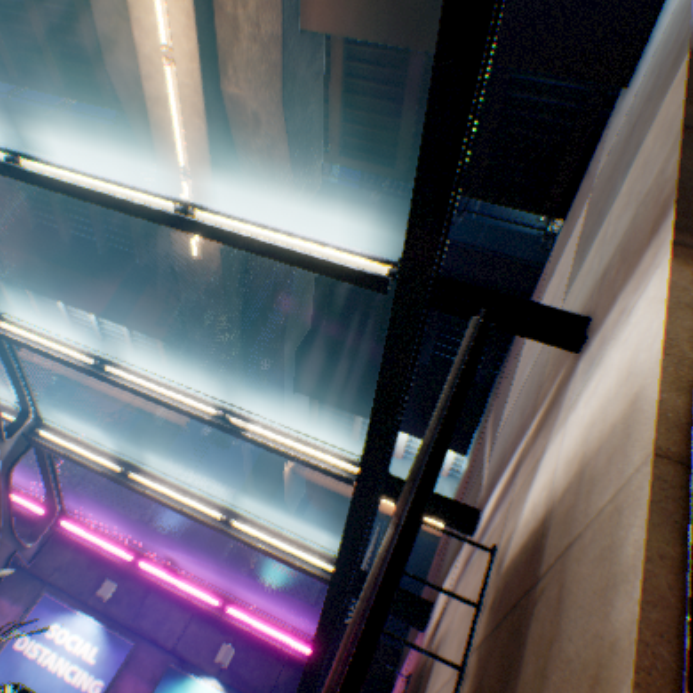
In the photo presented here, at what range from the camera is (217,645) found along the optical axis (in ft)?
40.5

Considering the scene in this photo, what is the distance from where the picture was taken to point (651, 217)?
4.20 meters

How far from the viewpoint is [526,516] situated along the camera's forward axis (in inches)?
175

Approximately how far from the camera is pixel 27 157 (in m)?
6.29

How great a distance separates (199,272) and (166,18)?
6034mm

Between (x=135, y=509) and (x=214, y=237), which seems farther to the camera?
(x=135, y=509)

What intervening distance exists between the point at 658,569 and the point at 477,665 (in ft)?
8.41

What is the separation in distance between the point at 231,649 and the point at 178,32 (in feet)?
41.4

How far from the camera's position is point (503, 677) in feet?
10.8

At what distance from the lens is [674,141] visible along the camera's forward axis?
4444mm

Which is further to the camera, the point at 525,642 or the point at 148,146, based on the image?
the point at 148,146

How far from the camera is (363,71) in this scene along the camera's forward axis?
1321 centimetres

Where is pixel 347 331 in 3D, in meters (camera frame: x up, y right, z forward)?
(0.45, -0.08, 18.62)

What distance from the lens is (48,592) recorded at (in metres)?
12.6

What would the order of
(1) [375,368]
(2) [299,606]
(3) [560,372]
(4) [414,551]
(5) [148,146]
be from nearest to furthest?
(3) [560,372] → (2) [299,606] → (5) [148,146] → (1) [375,368] → (4) [414,551]

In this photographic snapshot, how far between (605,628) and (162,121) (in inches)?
493

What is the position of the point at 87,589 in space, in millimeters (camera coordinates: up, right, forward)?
(-5889, -6290, 12861)

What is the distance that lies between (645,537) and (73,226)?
73.3ft

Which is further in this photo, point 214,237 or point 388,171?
point 388,171

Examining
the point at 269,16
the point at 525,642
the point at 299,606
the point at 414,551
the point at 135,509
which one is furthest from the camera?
the point at 414,551

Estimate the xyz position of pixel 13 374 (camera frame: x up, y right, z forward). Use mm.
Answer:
(-541, -6512, 10380)

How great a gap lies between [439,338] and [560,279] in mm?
8802

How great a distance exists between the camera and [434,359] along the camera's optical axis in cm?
1804
